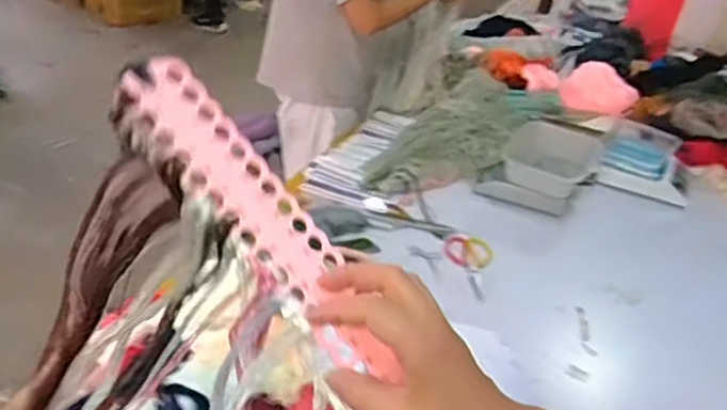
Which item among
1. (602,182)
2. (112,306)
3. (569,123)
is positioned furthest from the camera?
(569,123)

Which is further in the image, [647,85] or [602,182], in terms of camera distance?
[647,85]

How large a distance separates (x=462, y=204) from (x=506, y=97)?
0.56 m

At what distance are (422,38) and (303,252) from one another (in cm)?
178.5

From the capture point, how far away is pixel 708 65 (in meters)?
2.49

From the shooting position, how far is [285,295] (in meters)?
0.44

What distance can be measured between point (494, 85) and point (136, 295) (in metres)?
1.88

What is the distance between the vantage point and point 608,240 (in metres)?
1.87

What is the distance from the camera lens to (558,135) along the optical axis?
1.94 meters

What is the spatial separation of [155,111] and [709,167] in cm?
202.3

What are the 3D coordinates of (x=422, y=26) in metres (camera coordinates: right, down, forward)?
(0.180, -0.543, 2.122)

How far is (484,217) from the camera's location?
1.86 metres

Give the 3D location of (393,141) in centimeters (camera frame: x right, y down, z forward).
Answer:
(8.7, -18.2, 200.2)

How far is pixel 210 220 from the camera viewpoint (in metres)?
0.43

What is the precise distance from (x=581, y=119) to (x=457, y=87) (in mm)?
421

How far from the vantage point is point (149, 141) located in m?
0.43

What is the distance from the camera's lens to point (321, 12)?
179.5cm

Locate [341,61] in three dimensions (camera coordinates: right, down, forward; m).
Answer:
(-0.058, -0.383, 1.866)

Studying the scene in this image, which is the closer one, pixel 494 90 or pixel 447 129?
pixel 447 129

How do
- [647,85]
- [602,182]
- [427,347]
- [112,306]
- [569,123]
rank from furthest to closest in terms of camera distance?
1. [647,85]
2. [569,123]
3. [602,182]
4. [112,306]
5. [427,347]

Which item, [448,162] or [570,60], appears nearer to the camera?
[448,162]

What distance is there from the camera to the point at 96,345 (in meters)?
0.56

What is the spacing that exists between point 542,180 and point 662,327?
0.49 m
